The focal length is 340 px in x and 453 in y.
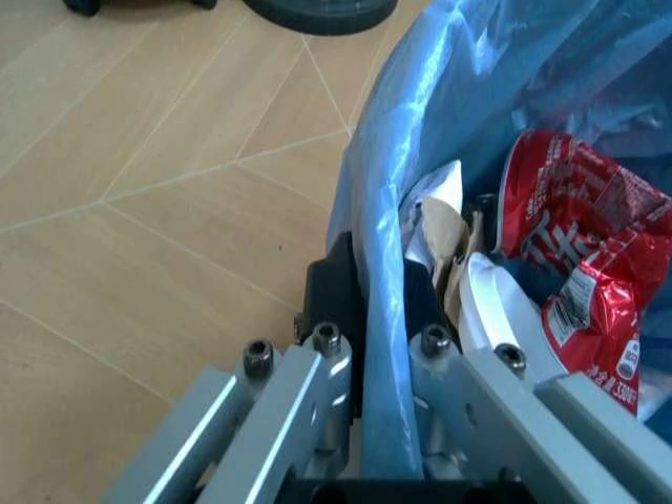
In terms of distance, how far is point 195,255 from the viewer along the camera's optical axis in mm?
480

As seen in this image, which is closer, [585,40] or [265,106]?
[585,40]

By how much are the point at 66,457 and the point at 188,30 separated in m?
0.601

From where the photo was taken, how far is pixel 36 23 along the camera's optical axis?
2.110ft

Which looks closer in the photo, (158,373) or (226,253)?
(158,373)

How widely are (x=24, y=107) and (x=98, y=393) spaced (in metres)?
0.415

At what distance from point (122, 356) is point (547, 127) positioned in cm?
45.8

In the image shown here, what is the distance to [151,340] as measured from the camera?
0.423 meters

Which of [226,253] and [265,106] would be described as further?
[265,106]

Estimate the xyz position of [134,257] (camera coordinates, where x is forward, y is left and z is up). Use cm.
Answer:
(46.6, 27.3, -0.4)

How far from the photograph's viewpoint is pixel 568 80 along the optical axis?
0.149m

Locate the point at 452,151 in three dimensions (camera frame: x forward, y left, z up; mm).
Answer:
(160, -56, 36)

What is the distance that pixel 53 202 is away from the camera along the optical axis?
1.602 ft

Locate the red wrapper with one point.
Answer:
(583, 253)

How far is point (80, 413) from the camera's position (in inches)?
14.97

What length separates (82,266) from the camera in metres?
0.453

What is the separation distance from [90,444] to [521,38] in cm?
46.7

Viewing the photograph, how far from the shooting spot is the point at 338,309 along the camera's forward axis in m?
0.096
